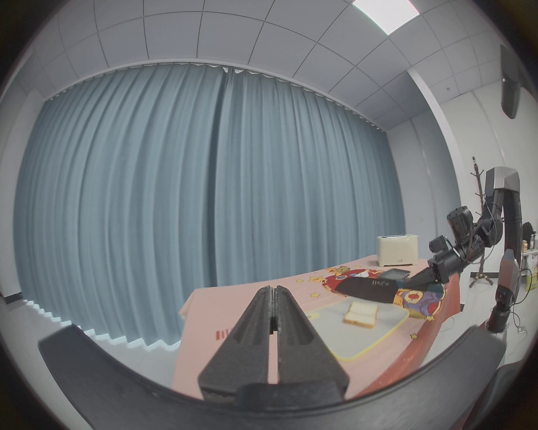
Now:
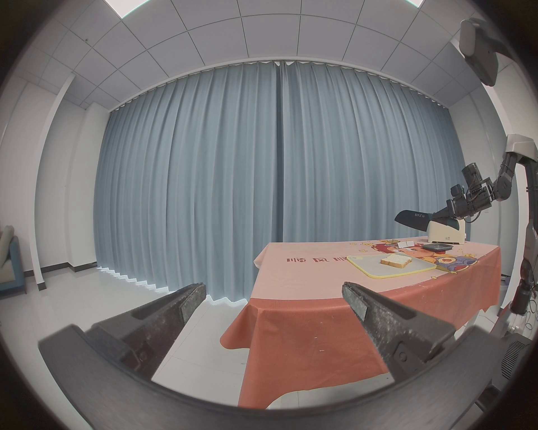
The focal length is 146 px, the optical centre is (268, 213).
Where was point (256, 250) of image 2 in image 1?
[185, 285]
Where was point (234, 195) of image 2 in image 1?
[155, 218]
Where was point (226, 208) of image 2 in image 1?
[146, 234]
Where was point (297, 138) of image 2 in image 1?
[233, 152]
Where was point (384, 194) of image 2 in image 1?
[324, 214]
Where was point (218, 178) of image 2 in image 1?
[137, 196]
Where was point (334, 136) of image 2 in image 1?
[275, 153]
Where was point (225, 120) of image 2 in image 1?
[154, 124]
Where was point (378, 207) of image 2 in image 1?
[319, 227]
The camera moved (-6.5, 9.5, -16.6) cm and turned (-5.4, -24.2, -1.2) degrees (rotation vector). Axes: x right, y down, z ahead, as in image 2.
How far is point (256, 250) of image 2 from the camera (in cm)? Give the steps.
Match in image 1: (185, 285)
Lens distortion: too large to triangulate
Depth ≈ 130.0 cm
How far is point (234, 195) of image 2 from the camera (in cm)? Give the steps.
Match in image 1: (155, 218)
Lens distortion: too large to triangulate
Depth ≈ 133.7 cm
